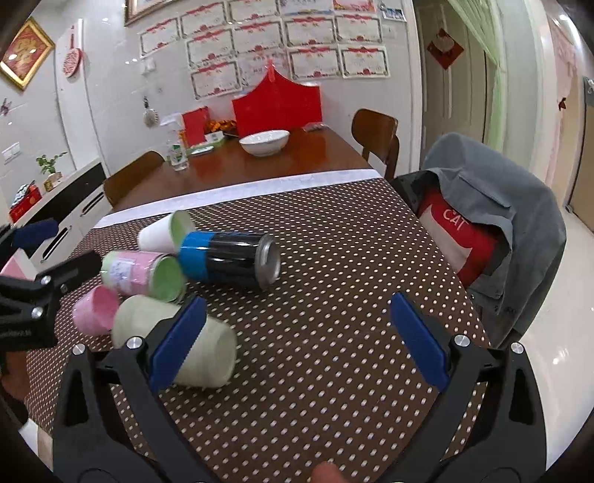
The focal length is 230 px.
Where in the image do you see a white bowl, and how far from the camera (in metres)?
(264,142), 0.668 metres

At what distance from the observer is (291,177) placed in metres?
0.524

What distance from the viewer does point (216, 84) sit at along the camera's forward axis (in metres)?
1.015

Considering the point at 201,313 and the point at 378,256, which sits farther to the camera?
the point at 378,256

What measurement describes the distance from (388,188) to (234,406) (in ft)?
1.435

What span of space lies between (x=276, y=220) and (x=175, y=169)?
0.621 metres

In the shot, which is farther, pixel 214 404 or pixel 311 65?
pixel 311 65

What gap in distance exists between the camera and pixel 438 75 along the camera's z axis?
57.48 inches

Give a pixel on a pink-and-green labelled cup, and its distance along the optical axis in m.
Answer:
[143, 273], 0.224 m

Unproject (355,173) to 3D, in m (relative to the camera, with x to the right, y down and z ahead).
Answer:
(0.130, -0.128, 0.507)

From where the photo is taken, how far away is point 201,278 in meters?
0.254

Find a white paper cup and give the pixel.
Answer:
[165,232]

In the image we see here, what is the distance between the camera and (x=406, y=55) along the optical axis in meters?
0.937

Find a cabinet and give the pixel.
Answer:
(77, 221)

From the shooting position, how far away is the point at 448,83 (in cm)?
140.3

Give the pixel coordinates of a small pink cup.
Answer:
[94, 312]

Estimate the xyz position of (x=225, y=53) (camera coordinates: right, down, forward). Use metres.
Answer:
(-0.394, -0.943, 0.913)

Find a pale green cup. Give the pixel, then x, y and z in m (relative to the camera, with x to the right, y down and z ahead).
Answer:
(209, 354), at (-0.067, 0.094, 0.145)

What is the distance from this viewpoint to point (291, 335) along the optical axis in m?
0.214

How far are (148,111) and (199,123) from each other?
0.438 meters

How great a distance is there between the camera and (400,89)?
106.7 cm

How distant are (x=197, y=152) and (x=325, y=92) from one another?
74.1 centimetres

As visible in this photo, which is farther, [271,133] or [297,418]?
[271,133]
